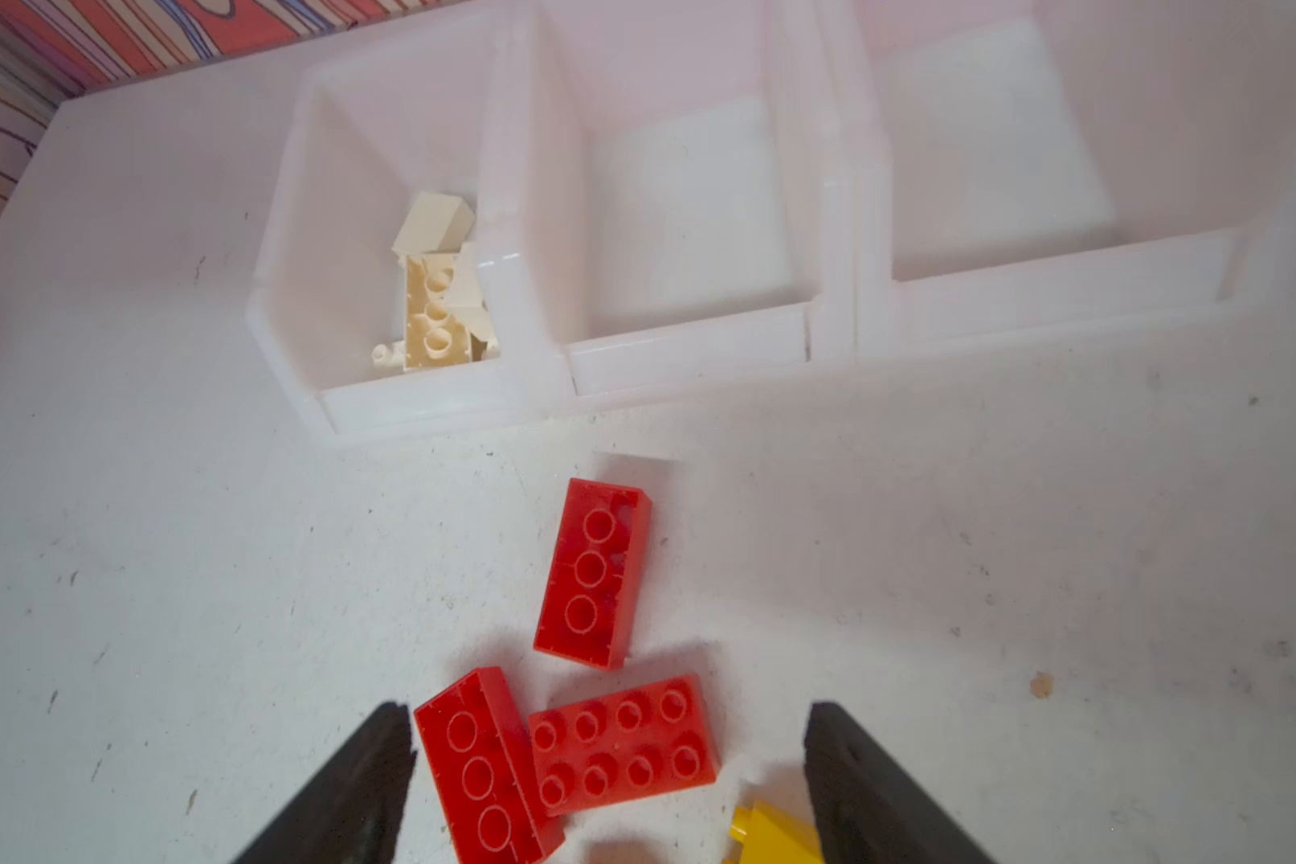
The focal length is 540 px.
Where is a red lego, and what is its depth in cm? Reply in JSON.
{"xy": [607, 515], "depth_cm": 21.7}
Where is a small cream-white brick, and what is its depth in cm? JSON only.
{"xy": [440, 217], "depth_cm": 30.4}
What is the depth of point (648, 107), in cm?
28.9
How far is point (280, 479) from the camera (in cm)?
30.2
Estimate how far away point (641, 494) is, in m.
0.213
